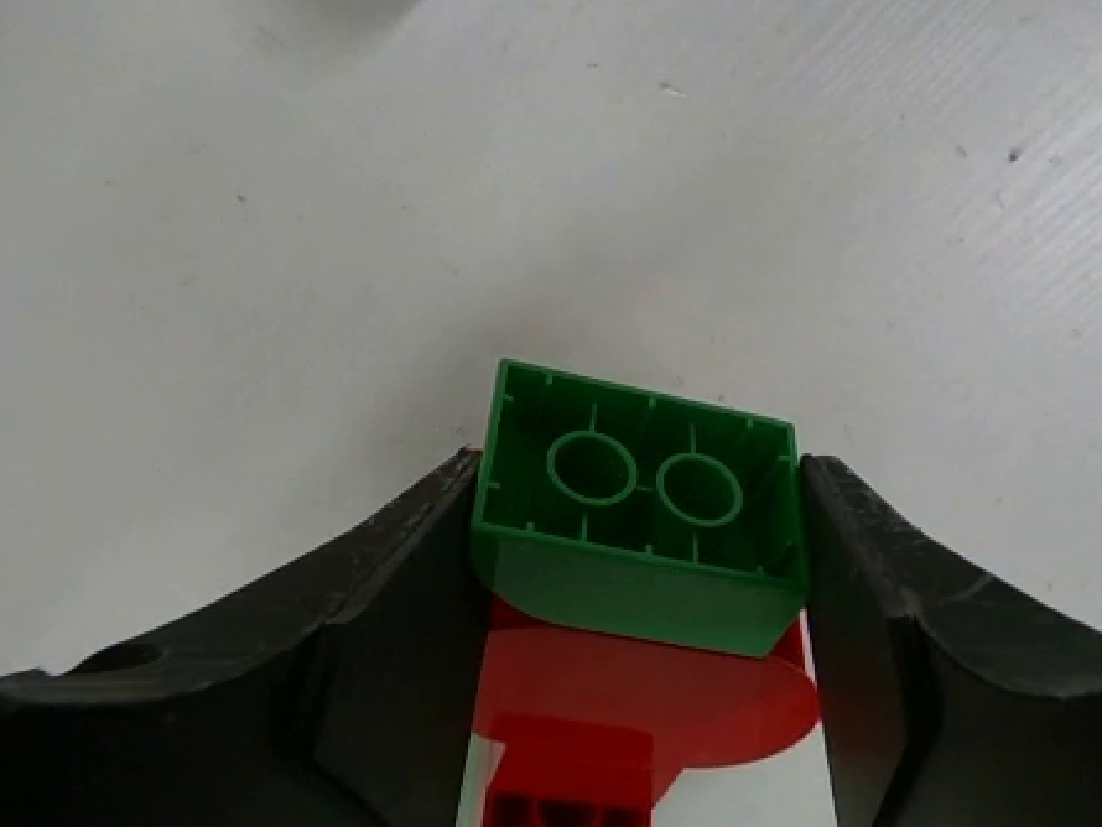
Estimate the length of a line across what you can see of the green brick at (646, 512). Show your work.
Physical size ≈ 3.5 cm
Edges: (624, 634), (669, 396)
Size in pixels = √((669 - 624)² + (634 - 396)²) = 242 px
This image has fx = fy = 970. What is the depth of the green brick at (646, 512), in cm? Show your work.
Distance from the camera = focal length · physical size / size in pixels = 970 · 3.5 / 242 = 14.0 cm
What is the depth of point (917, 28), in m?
0.19
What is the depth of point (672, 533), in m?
0.13
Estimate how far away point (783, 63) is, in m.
0.20
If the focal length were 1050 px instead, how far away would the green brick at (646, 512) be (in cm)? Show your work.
Distance from the camera = focal length · physical size / size in pixels = 1050 · 3.5 / 242 = 15.2 cm
